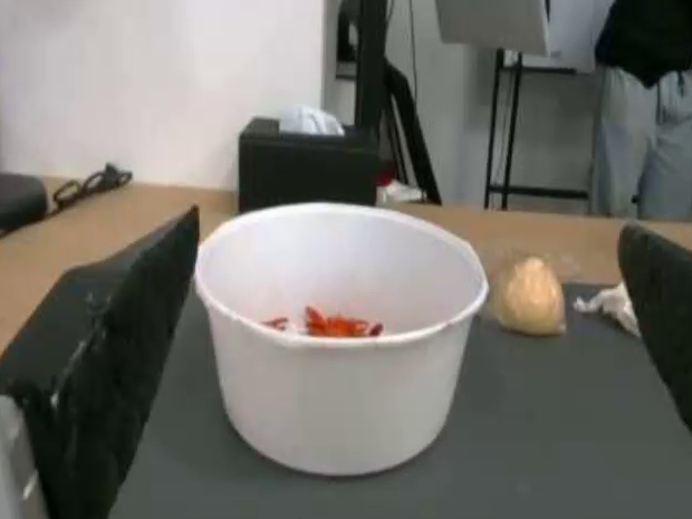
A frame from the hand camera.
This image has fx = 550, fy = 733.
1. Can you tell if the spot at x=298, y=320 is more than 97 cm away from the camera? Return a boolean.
false
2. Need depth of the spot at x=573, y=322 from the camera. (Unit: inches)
Roughly 22.9 in.
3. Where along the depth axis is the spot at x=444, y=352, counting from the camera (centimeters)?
About 36.9 cm.
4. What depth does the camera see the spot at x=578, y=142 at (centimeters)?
Roughly 298.6 cm.
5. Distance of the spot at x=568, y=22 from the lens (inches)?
I'd estimate 107.6 in.
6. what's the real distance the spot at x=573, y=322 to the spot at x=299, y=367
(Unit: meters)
I'd say 0.365 m.
